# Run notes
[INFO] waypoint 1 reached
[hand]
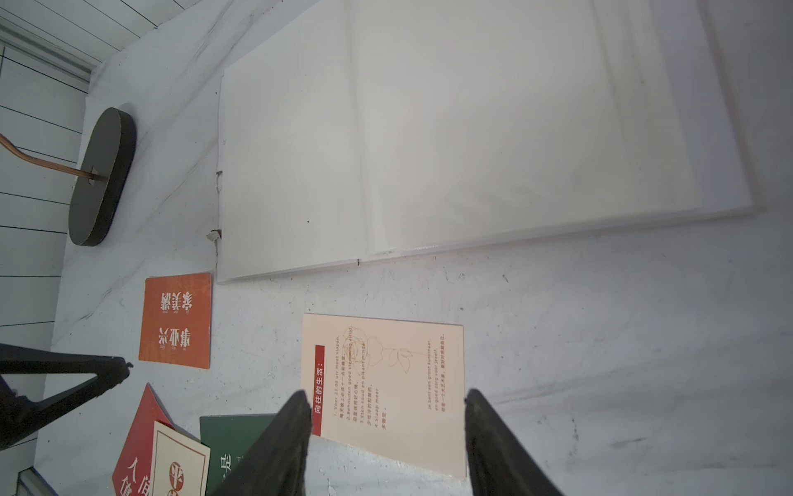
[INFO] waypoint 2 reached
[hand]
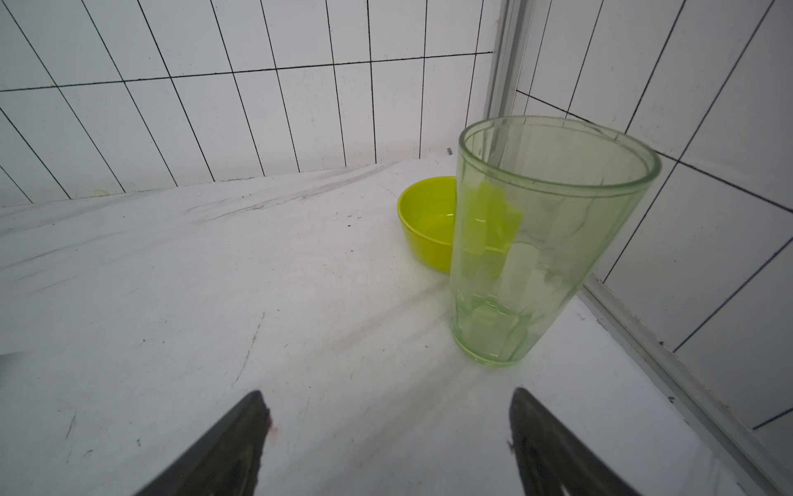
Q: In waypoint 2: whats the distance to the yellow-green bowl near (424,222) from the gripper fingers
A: 22.5 cm
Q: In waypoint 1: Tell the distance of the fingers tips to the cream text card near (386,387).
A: 12.7 cm
